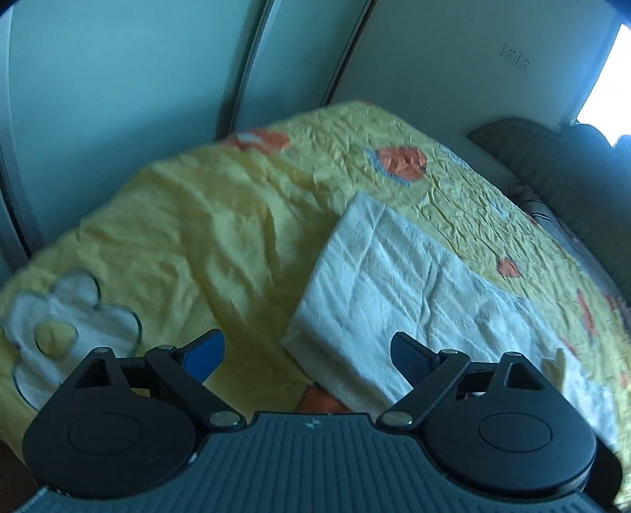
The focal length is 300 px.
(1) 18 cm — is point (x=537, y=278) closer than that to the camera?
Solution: no
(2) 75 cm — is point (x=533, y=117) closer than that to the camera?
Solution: no
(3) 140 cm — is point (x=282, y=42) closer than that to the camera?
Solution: yes
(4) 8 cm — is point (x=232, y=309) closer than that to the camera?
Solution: no
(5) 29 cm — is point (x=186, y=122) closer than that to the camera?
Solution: no
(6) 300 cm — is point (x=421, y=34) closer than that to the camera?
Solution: yes
